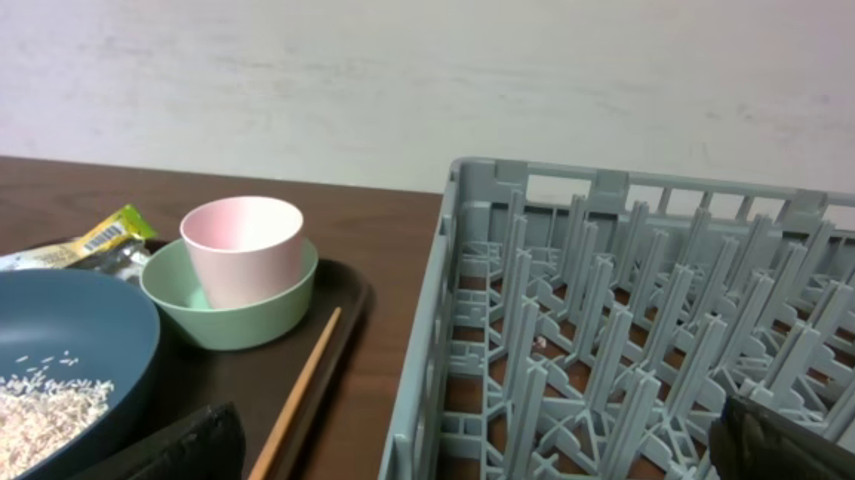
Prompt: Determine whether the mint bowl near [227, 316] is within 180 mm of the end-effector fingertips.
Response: Nope.

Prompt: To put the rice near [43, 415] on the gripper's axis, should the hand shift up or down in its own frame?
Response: Down.

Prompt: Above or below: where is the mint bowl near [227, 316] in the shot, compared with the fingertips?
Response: Above.

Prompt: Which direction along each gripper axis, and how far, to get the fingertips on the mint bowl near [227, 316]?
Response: Left: 158 mm, down: 88 mm, forward: 195 mm.

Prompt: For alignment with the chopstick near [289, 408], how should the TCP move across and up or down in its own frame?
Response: Left: 110 mm, down: 129 mm.

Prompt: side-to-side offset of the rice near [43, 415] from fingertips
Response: Left: 241 mm.

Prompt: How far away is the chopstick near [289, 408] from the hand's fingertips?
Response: About 230 mm.

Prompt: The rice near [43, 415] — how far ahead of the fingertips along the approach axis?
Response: About 135 mm.

